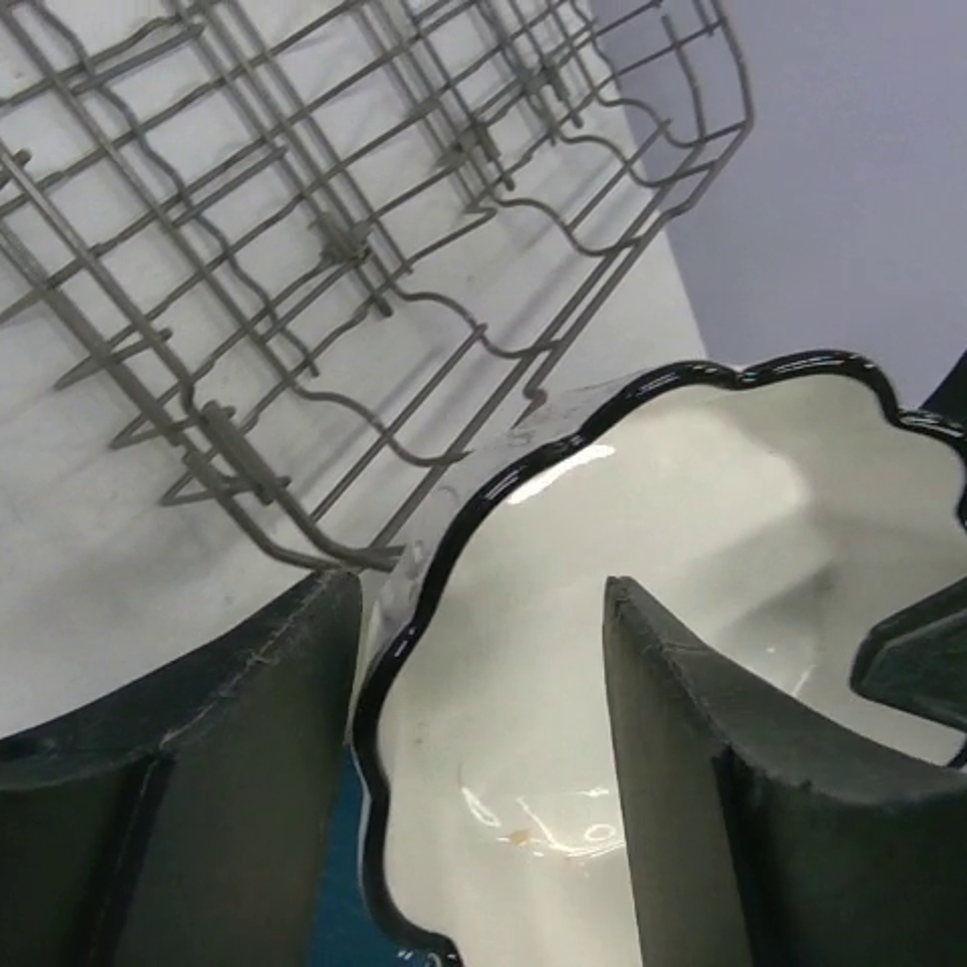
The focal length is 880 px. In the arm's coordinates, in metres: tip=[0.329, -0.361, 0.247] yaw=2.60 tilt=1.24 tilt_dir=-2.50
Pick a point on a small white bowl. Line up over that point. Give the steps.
Small white bowl: pixel (752, 488)
Where the gripper would land: (4, 619)
Error right in the picture ≈ 0.068 m
Error up in the picture ≈ 0.025 m
Picture right, in the arm's axes = (cos(yaw), sin(yaw)) = (cos(2.60), sin(2.60)) = (-0.857, 0.516)
Picture up, in the arm's axes = (-sin(yaw), cos(yaw)) = (-0.516, -0.857)
Move = error right * picture right + error up * picture up = 0.068 * (-0.857, 0.516) + 0.025 * (-0.516, -0.857) = (-0.071, 0.014) m
New position = tip + move = (0.329, -0.361) + (-0.071, 0.014) = (0.258, -0.347) m
Distance to move = sqrt((-0.071)^2 + 0.014^2) = 0.072 m
Lined up before moving (within 0.02 m)? 0.072 >= 0.02, so no
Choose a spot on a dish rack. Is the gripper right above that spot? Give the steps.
Dish rack: pixel (252, 176)
Where the gripper would land: (4, 619)
Error right in the picture ≈ 0.075 m
Error up in the picture ≈ 0.197 m
Picture right, in the arm's axes = (cos(yaw), sin(yaw)) = (cos(2.60), sin(2.60)) = (-0.857, 0.516)
Picture up, in the arm's axes = (-sin(yaw), cos(yaw)) = (-0.516, -0.857)
Move = error right * picture right + error up * picture up = 0.075 * (-0.857, 0.516) + 0.197 * (-0.516, -0.857) = (-0.166, -0.130) m
New position = tip + move = (0.329, -0.361) + (-0.166, -0.130) = (0.163, -0.491) m
Distance to move = sqrt((-0.166)^2 + (-0.130)^2) = 0.211 m
Lined up (within 0.02 m)? 0.211 >= 0.02, so no
